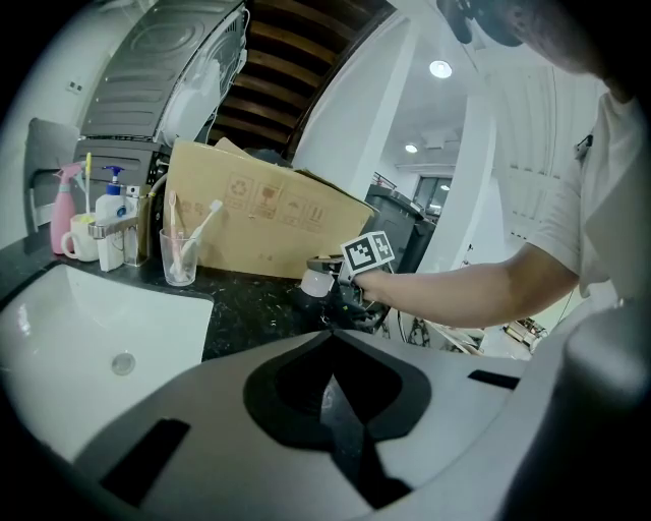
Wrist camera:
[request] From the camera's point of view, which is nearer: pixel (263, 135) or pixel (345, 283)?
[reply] pixel (345, 283)
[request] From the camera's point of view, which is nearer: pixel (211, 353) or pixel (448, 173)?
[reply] pixel (211, 353)
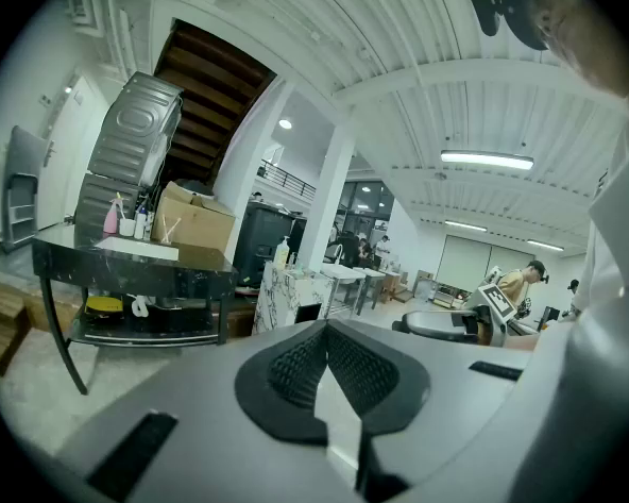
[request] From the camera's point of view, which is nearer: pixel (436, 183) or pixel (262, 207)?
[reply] pixel (262, 207)
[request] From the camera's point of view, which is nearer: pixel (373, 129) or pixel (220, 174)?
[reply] pixel (373, 129)
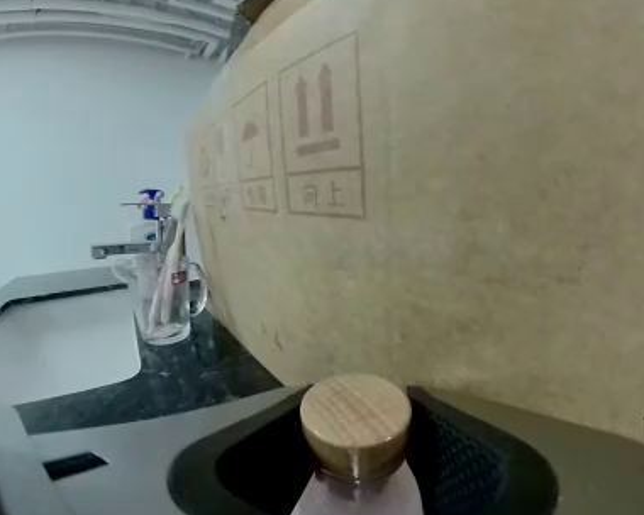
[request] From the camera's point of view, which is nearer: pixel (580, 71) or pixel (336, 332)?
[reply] pixel (580, 71)
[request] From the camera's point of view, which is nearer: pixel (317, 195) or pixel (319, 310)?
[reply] pixel (317, 195)
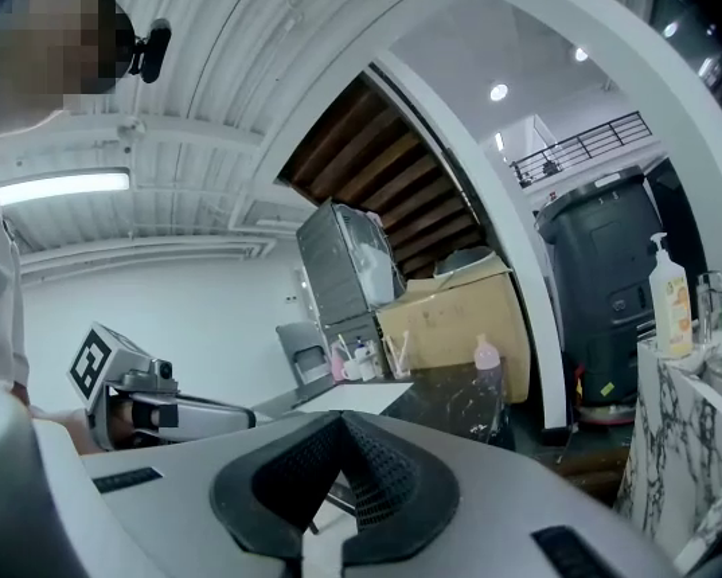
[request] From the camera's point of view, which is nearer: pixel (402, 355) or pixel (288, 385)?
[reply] pixel (402, 355)
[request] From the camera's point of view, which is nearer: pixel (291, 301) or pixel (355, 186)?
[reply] pixel (355, 186)
